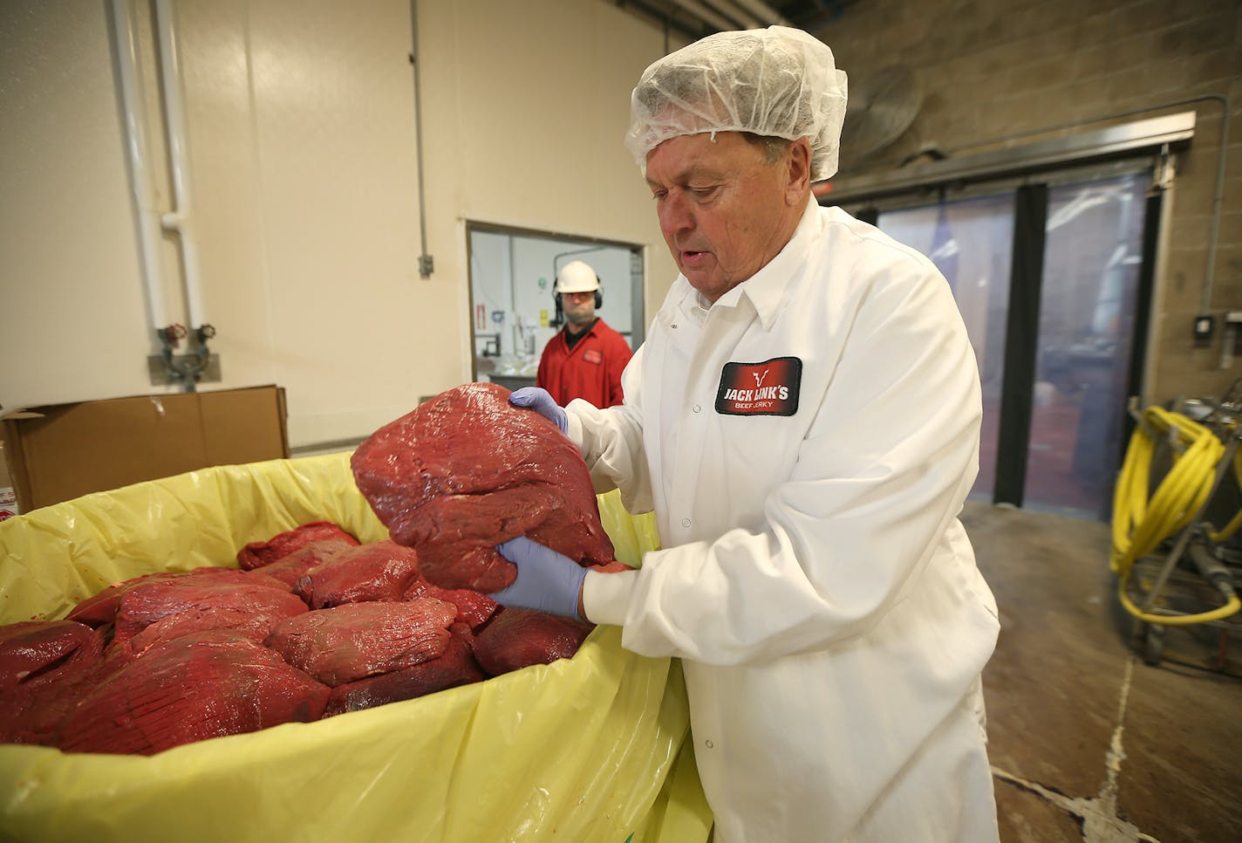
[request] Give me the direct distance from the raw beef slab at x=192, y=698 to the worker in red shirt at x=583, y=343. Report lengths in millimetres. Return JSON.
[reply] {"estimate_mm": 2267}
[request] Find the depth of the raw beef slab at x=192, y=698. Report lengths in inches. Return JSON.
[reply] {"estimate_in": 38.0}
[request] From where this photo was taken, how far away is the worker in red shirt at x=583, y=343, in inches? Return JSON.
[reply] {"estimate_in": 120.6}
